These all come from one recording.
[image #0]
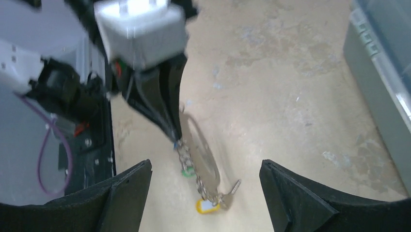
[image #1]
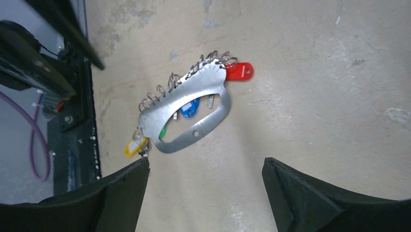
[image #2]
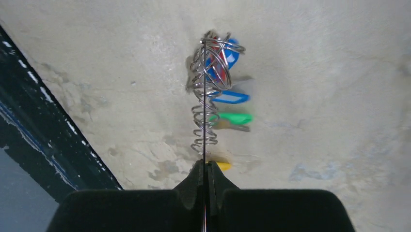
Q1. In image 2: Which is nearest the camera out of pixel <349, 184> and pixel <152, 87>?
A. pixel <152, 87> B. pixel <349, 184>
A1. A. pixel <152, 87>

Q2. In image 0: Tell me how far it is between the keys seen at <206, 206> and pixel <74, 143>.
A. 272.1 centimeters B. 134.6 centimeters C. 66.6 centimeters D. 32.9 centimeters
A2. D. 32.9 centimeters

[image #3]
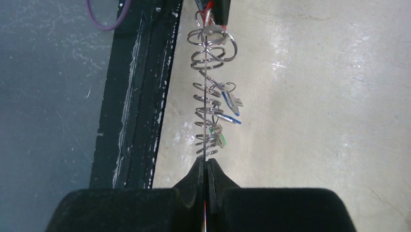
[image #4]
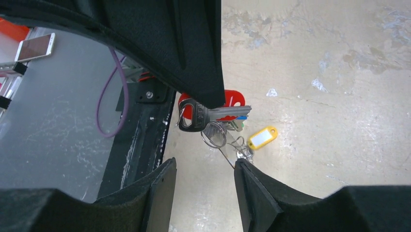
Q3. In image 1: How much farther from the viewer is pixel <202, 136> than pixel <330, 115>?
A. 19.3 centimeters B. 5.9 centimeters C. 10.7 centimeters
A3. B. 5.9 centimeters

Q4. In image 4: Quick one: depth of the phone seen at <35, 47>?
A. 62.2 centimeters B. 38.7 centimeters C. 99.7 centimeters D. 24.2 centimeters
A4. A. 62.2 centimeters

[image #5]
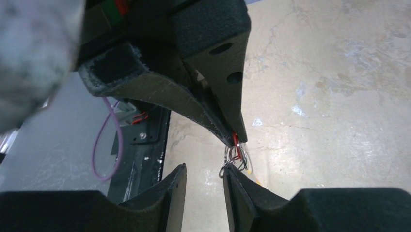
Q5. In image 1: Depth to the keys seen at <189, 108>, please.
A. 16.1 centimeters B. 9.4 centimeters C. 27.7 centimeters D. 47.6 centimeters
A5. C. 27.7 centimeters

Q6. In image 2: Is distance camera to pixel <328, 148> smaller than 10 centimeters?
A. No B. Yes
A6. A. No

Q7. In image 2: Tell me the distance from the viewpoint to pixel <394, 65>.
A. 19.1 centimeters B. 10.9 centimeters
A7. A. 19.1 centimeters

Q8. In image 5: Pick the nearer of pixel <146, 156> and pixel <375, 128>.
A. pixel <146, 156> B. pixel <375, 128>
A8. B. pixel <375, 128>

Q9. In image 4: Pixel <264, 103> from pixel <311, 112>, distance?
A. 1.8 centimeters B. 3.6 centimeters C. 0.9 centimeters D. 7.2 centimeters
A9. D. 7.2 centimeters

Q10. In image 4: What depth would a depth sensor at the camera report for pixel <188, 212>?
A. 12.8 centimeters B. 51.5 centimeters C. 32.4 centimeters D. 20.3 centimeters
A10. C. 32.4 centimeters

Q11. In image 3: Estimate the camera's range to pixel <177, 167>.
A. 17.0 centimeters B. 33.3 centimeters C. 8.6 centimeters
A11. B. 33.3 centimeters

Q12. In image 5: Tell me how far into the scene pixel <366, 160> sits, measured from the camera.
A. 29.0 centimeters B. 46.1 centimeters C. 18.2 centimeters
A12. A. 29.0 centimeters

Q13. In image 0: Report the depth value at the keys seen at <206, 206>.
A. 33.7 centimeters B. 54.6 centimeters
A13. A. 33.7 centimeters

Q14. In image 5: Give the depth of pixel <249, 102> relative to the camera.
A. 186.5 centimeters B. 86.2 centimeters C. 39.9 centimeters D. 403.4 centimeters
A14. C. 39.9 centimeters

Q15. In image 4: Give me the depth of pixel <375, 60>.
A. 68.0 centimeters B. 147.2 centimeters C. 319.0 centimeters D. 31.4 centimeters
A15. D. 31.4 centimeters

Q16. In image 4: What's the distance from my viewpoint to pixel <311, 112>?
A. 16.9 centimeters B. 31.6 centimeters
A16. B. 31.6 centimeters

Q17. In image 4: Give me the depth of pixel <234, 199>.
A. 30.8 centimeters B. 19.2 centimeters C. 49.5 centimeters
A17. A. 30.8 centimeters

